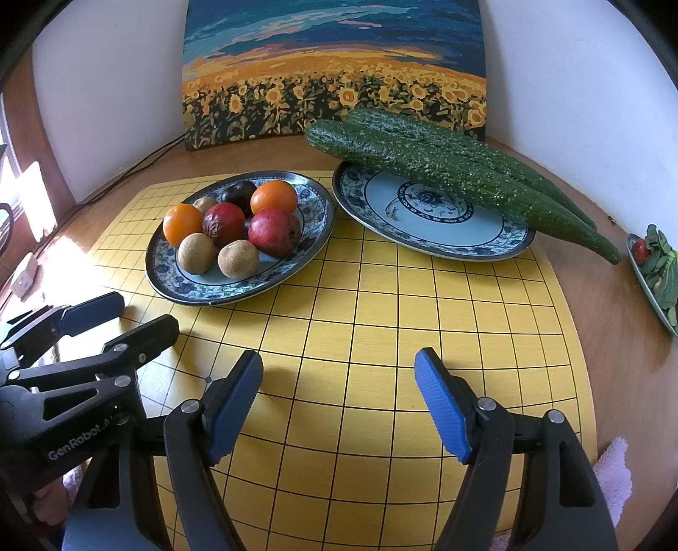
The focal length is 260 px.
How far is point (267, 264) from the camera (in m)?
0.156
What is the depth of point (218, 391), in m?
0.077
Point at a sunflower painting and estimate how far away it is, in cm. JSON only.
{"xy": [267, 68], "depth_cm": 27.1}
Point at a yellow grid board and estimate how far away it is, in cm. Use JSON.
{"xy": [340, 462], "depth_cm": 9.2}
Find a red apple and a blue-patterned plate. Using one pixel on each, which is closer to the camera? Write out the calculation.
Red apple: pixel (274, 232), depth ≈ 14.2 cm
Blue-patterned plate: pixel (406, 211), depth ≈ 18.8 cm
Comparison: 14.2 < 18.8
Closer: red apple
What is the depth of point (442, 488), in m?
0.080
